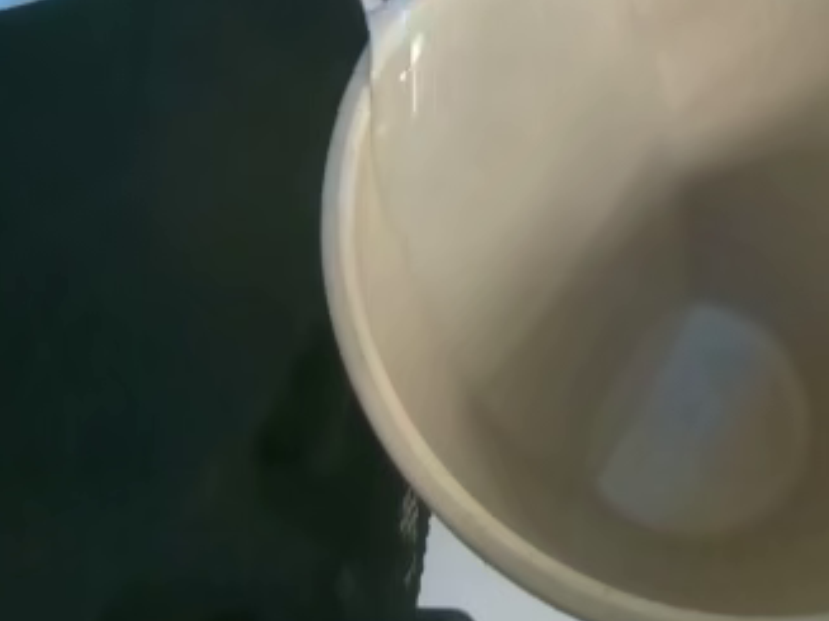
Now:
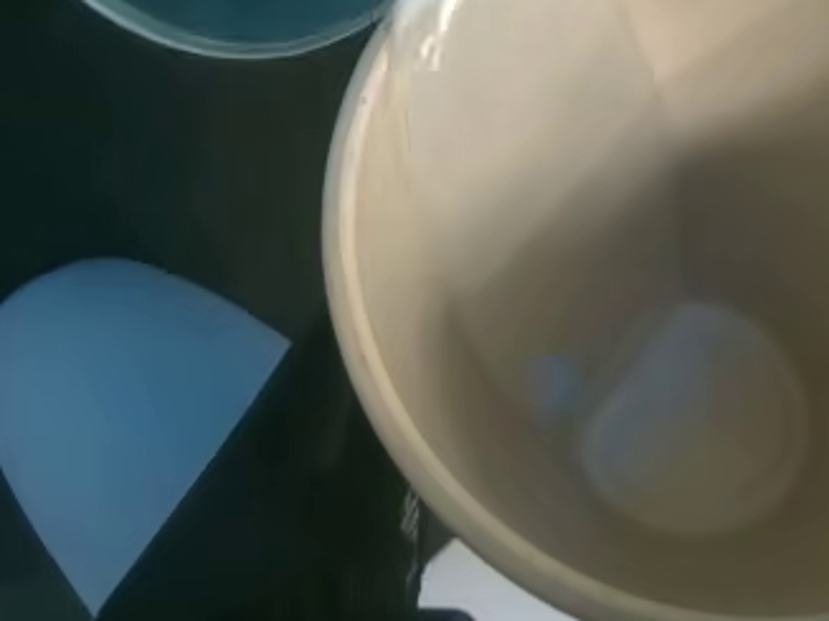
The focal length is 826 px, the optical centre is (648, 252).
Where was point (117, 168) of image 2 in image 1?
out of view
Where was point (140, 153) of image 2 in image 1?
out of view
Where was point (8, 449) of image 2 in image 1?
out of view
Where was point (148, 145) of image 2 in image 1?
out of view
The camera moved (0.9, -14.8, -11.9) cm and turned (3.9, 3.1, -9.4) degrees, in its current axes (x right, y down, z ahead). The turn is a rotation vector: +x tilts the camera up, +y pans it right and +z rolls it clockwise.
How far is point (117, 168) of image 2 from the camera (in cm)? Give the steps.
In image 1: out of view, so can't triangulate
Estimated depth: about 21.0 cm
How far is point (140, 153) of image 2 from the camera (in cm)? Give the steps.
In image 1: out of view, so can't triangulate
Estimated depth: about 21.3 cm
